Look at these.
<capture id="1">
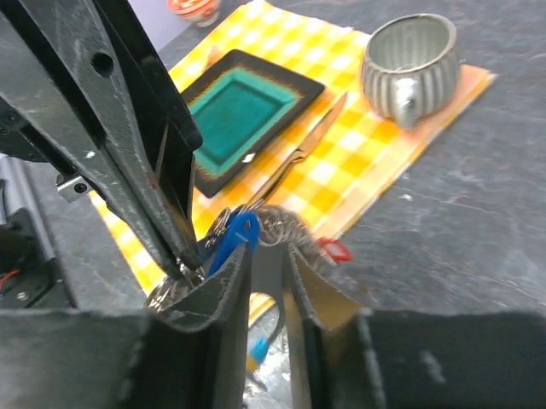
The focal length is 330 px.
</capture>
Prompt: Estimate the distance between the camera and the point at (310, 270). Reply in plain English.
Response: The z-distance from the camera to the point at (310, 270) is 0.111 m.

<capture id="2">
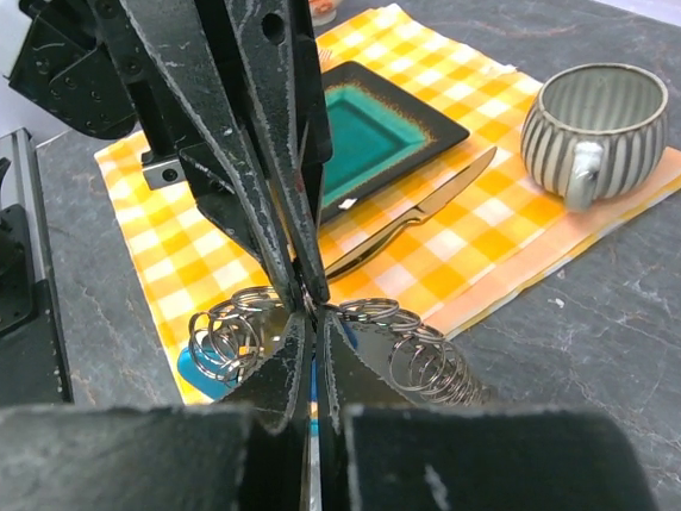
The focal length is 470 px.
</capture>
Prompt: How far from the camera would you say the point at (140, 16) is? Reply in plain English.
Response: The point at (140, 16) has a depth from the camera of 0.127 m.

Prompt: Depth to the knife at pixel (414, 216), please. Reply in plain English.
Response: The scene depth at the knife at pixel (414, 216) is 0.407 m.

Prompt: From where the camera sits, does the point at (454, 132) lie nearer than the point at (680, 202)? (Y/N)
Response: N

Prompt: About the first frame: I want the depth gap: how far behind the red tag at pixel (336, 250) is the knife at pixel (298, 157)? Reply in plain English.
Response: Relative to the camera, the knife at pixel (298, 157) is deeper than the red tag at pixel (336, 250) by 0.073 m.

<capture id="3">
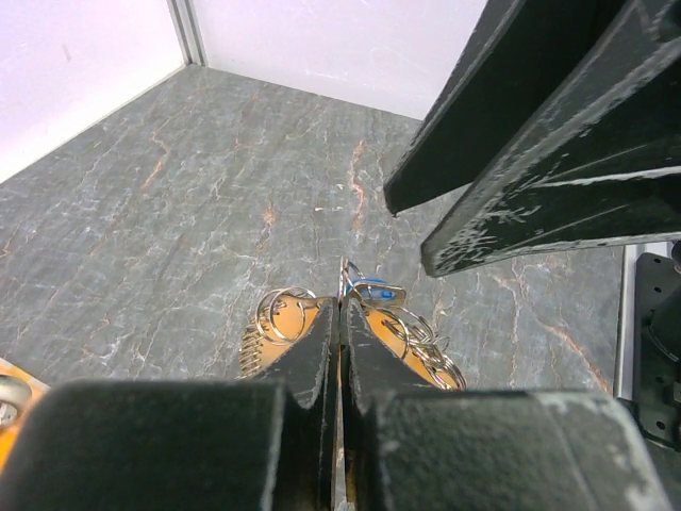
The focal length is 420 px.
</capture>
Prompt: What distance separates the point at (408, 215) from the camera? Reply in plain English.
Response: Looking through the camera, the point at (408, 215) is about 0.474 m away.

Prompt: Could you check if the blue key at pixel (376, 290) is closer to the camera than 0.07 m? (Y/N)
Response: N

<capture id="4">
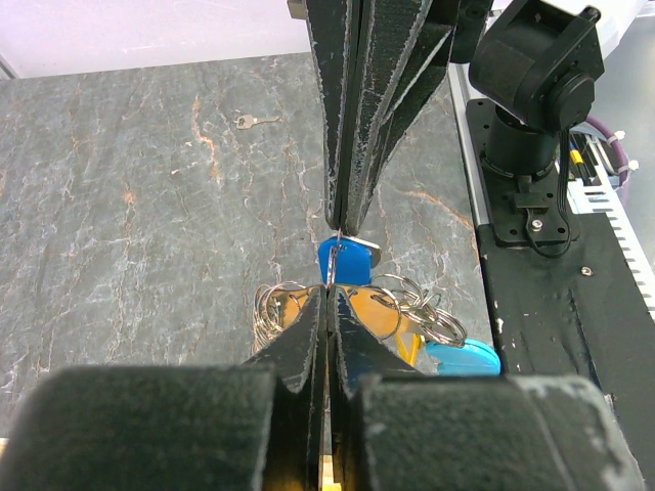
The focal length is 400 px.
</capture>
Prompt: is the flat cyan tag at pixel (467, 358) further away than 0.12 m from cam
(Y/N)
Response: Y

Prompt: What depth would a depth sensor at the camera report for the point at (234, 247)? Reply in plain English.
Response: The point at (234, 247) lies at roughly 0.389 m from the camera.

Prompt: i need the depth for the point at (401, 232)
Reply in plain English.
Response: From the look of it, the point at (401, 232) is 0.375 m from the camera.

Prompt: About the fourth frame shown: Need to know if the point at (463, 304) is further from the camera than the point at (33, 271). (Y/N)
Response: N

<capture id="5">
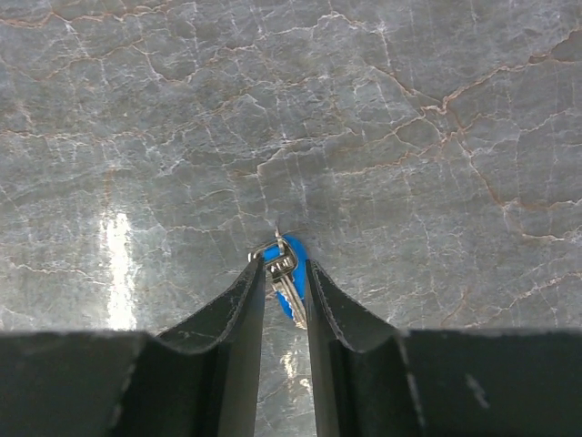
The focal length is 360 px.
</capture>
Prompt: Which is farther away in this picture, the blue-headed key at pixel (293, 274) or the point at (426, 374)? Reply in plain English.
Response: Of the two, the blue-headed key at pixel (293, 274) and the point at (426, 374), the farther is the blue-headed key at pixel (293, 274).

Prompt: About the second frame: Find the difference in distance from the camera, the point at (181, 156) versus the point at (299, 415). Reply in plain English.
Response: The point at (181, 156) is farther from the camera than the point at (299, 415) by 0.099 m.

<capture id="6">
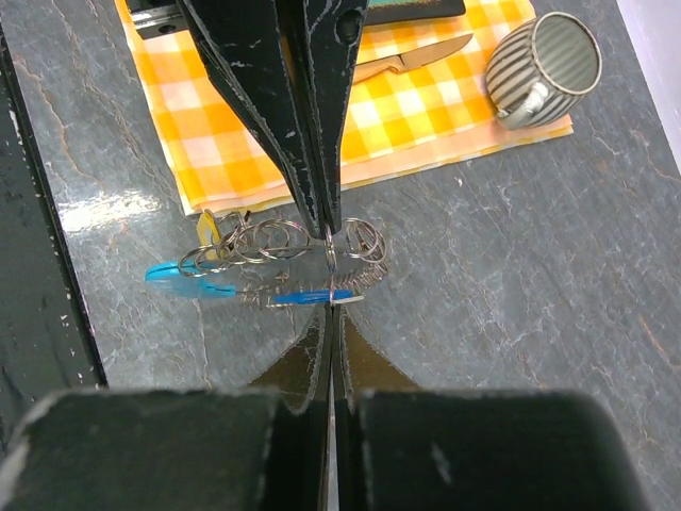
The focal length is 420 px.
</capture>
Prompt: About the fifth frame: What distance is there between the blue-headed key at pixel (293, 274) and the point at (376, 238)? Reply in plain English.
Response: distance from the blue-headed key at pixel (293, 274) to the point at (376, 238) is roughly 0.050 m

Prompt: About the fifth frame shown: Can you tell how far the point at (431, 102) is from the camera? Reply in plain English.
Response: The range from the camera to the point at (431, 102) is 0.191 m.

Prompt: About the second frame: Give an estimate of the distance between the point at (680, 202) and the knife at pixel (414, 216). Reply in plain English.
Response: Taking depth into account, the point at (680, 202) and the knife at pixel (414, 216) are 0.204 m apart.

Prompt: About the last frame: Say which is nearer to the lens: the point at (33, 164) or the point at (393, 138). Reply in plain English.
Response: From the camera's viewpoint, the closer of the point at (33, 164) and the point at (393, 138) is the point at (33, 164).

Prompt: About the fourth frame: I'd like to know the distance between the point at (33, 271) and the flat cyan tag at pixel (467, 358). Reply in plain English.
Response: Measured in 3D, the distance from the point at (33, 271) to the flat cyan tag at pixel (467, 358) is 0.428 m.

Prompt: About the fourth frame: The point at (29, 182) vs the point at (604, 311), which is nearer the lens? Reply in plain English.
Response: Of the point at (29, 182) and the point at (604, 311), the lower depth value goes to the point at (604, 311).

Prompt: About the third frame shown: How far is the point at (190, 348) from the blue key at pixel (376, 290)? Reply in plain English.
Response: Measured in 3D, the distance from the point at (190, 348) to the blue key at pixel (376, 290) is 0.267 m.

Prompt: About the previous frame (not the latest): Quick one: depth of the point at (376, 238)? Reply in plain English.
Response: The point at (376, 238) appears at a camera distance of 0.196 m.

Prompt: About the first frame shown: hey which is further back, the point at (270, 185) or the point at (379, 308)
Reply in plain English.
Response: Depth comparison of the point at (270, 185) and the point at (379, 308): the farther is the point at (270, 185).

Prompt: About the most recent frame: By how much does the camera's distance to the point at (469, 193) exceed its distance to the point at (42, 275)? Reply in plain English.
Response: From the camera, the point at (469, 193) is more distant than the point at (42, 275) by 0.137 m.

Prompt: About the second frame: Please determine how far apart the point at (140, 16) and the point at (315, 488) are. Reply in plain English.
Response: From the point at (140, 16) to the point at (315, 488) it is 0.128 m.

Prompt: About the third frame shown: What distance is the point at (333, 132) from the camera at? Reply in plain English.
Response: The camera sees the point at (333, 132) at a depth of 0.583 m.

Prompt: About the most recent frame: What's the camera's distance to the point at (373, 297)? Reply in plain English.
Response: Seen from the camera, the point at (373, 297) lies at a depth of 0.372 m.

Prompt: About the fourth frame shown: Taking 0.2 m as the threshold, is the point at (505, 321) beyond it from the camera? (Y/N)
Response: Y

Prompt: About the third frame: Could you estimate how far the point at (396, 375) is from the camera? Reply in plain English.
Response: In camera coordinates, the point at (396, 375) has a depth of 0.084 m.

